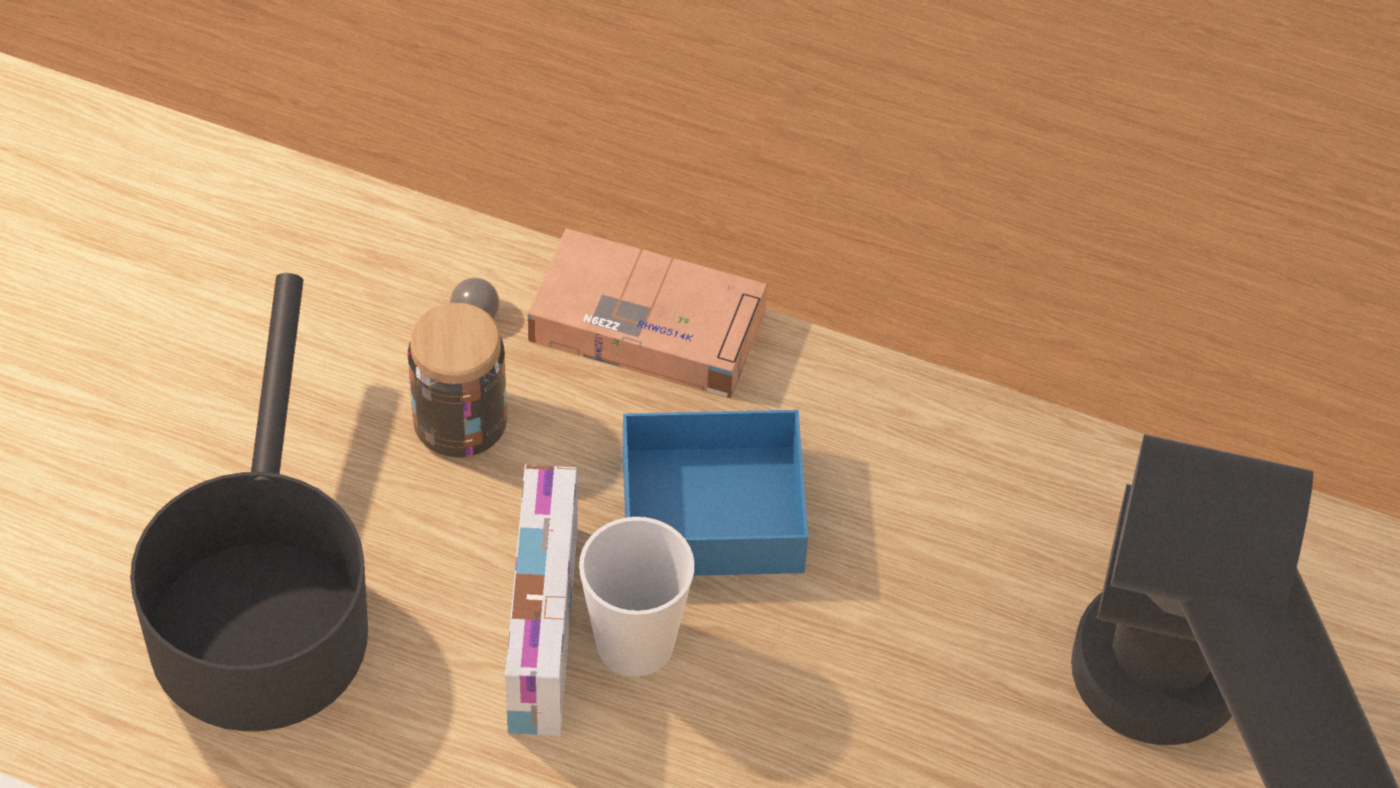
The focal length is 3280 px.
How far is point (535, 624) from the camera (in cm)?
238.0
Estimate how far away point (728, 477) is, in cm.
255.7
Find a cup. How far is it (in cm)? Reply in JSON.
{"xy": [636, 582], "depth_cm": 245.9}
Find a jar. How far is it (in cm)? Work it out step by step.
Pixel: (457, 380)
Edge pixels: (410, 381), (505, 378)
Size in the image = √((505 − 410)² + (381 − 378)²) = 95 px
True size ≈ 7.3 cm
Distance = focal length × true size / size in the image = 3280 × 7.3 / 95 = 252.0 cm
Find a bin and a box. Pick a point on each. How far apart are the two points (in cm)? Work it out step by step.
Bin: at (721, 486), depth ≈ 255.2 cm
Box: at (542, 601), depth ≈ 239.1 cm
Gap across the image ≈ 15.4 cm
Depth gap = 255.2 − 239.1 = 16.1 cm
Distance = √(gap across the image² + depth gap²) = √(15.4² + 16.1²) = 22.3 cm
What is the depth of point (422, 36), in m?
3.713
